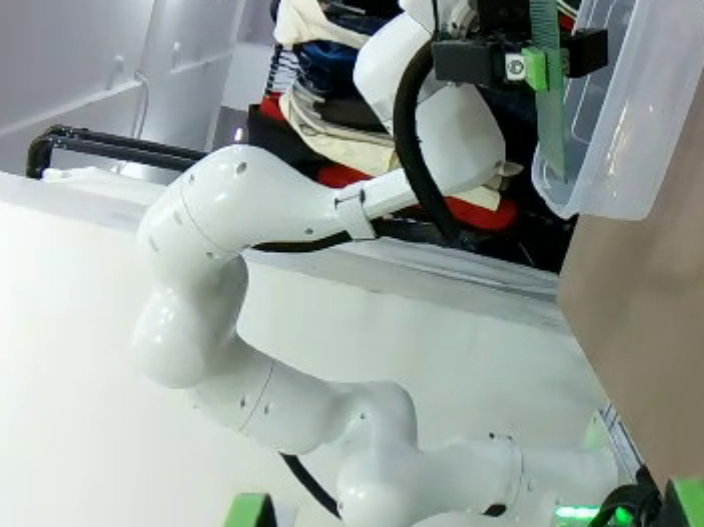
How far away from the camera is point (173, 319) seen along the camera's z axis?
76.3 centimetres

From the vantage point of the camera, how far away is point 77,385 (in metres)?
2.172

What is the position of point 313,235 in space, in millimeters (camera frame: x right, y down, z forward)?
(-39, -28, 724)

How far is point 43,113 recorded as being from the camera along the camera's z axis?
2998 millimetres

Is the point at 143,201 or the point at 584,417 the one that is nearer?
the point at 584,417

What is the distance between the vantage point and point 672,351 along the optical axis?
636 millimetres

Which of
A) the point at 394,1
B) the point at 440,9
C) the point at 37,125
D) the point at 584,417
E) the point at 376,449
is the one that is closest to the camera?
the point at 440,9

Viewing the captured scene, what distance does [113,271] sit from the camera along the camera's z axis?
6.774 feet

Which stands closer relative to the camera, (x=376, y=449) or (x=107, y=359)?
(x=376, y=449)

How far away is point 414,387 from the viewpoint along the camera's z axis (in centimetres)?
207.3

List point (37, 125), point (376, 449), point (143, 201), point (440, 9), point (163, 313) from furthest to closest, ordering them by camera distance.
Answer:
point (37, 125) > point (143, 201) > point (376, 449) > point (163, 313) > point (440, 9)

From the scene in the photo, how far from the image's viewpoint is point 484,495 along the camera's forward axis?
939 mm

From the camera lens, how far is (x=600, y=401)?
2062 mm

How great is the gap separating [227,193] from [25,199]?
1.645m

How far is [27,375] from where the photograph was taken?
7.150 feet

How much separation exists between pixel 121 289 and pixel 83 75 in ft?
5.720

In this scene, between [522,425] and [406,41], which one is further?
[522,425]

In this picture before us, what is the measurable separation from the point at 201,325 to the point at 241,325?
4.285 ft

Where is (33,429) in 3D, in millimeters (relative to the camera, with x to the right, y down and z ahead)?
(-1084, 537, 2234)

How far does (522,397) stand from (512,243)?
63.4cm

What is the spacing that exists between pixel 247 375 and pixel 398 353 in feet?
4.079

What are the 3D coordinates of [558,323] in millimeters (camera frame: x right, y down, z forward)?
(609, 177, 2075)

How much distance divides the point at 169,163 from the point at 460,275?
100.7cm
